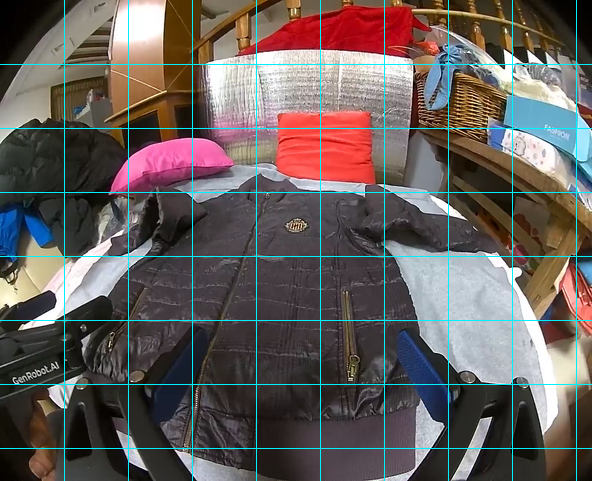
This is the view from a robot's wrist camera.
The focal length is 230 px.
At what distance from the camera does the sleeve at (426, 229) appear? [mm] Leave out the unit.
418

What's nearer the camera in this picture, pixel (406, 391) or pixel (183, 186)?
pixel (406, 391)

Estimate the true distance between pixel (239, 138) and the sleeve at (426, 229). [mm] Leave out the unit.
952

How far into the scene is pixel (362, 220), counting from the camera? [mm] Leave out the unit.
462

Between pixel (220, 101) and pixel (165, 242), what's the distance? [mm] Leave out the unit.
838

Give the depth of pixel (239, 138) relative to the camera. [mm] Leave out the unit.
977

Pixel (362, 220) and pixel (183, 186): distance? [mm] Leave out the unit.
546

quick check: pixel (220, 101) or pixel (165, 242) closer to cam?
pixel (165, 242)

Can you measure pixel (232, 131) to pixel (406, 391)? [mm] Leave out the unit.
1165

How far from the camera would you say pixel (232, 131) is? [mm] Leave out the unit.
954

